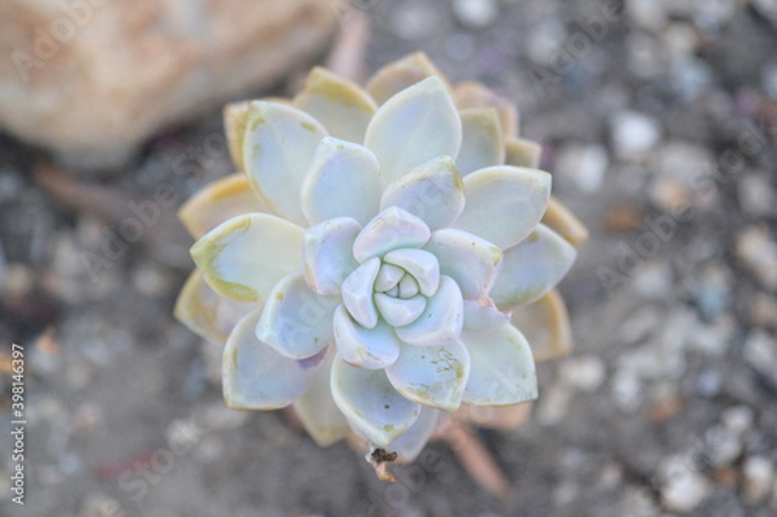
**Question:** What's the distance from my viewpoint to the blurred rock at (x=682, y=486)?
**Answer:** About 38.2 centimeters.

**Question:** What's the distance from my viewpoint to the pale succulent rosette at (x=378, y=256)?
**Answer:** About 27.0 centimeters.

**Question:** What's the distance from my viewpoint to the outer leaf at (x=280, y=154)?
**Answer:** About 28.5 centimeters.

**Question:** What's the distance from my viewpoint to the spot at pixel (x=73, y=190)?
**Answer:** About 38.2 centimeters.

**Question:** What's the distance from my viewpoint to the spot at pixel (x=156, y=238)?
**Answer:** About 37.8 centimeters.

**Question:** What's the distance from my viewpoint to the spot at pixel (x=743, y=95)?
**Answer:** About 40.5 centimeters.

